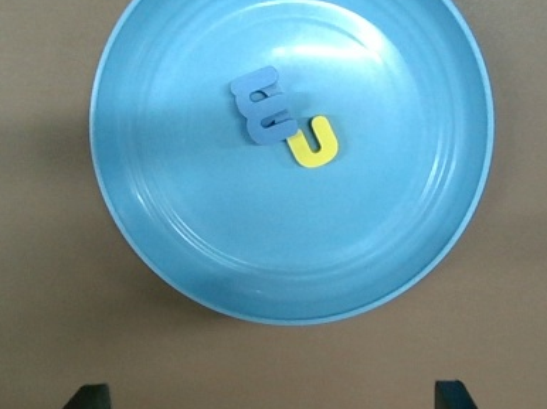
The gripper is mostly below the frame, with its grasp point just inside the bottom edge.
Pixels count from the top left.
In this wrist-cam shot, is the blue plate seen at (350, 38) right of the fingers?
Yes
Along the approach direction, how far is the blue plate seen at (350, 38) past the fingertips?
127 mm along the approach axis.
Would the jaws have to travel up or down in the wrist-cam image to be aimed directly at the blue plate seen at (350, 38)?
Move up in the image.
